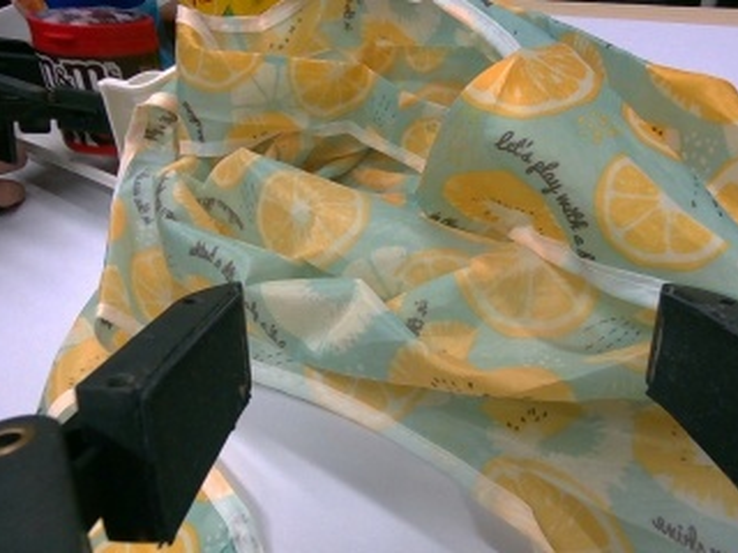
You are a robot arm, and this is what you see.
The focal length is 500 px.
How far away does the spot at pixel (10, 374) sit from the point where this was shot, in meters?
0.247 meters.
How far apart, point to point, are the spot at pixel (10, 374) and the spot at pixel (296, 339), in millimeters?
171 millimeters.
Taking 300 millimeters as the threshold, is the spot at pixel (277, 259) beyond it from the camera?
No.
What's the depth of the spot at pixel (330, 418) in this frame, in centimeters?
19.4 centimeters.
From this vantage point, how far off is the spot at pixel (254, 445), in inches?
7.6 inches.
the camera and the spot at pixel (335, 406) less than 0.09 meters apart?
No.
